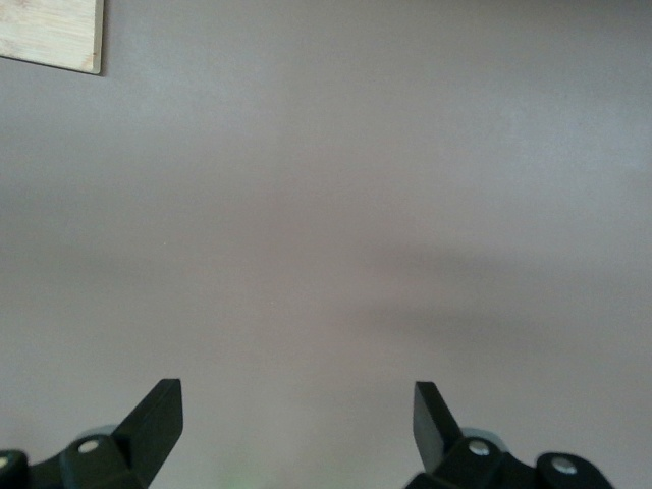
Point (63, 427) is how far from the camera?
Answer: 612 mm
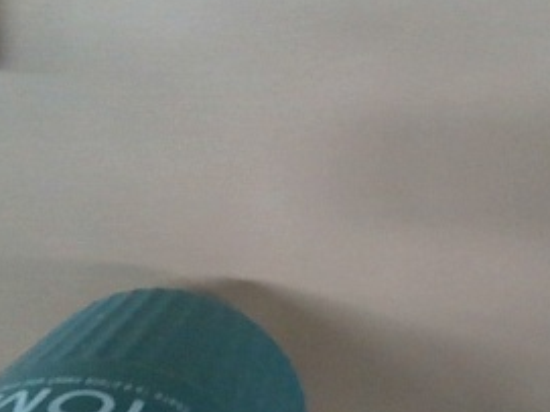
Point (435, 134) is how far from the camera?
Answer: 209 mm
